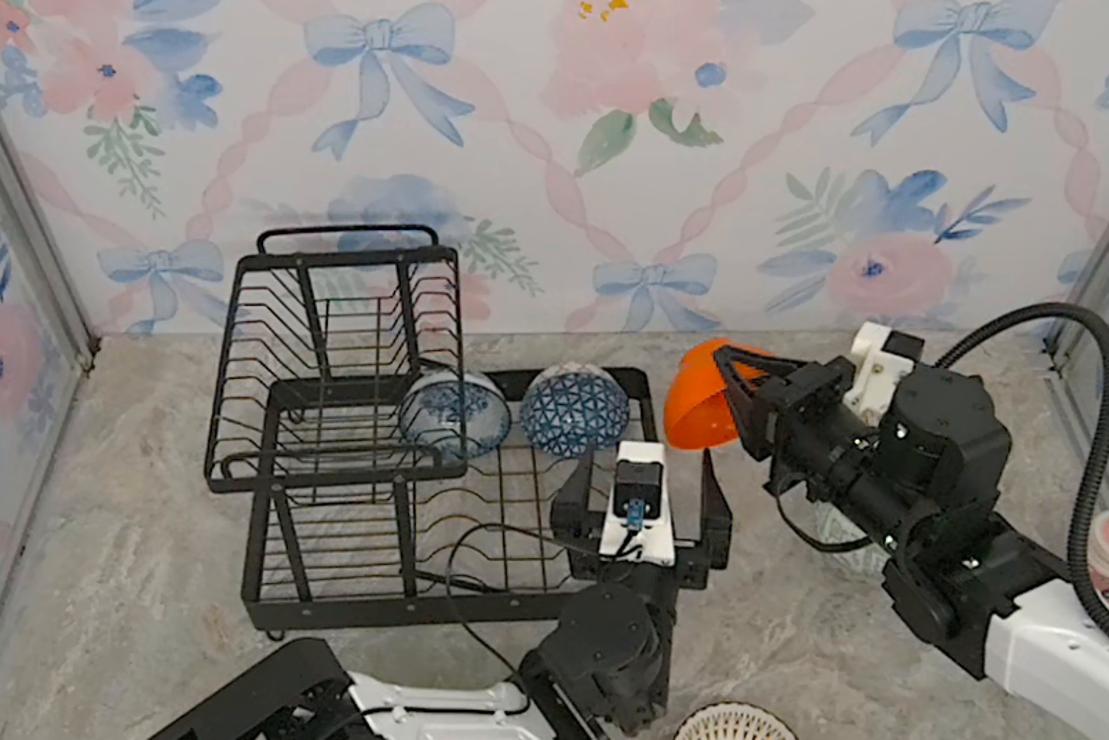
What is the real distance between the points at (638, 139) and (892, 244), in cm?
32.1
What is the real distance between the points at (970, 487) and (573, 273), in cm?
66.0
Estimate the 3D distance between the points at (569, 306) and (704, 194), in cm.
21.2
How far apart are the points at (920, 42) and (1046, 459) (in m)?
0.463
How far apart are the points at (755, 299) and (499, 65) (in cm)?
42.0
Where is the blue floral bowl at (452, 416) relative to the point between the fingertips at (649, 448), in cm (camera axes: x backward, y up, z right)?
-32.4, 3.5, -17.1
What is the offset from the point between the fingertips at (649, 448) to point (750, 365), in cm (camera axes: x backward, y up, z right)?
3.2, 6.1, 7.0
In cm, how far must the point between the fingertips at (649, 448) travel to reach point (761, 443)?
10.2
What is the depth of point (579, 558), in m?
0.749
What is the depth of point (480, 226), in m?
1.140
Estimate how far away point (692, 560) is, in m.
0.719
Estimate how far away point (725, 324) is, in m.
1.251
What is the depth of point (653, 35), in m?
0.966
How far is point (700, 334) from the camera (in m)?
1.250
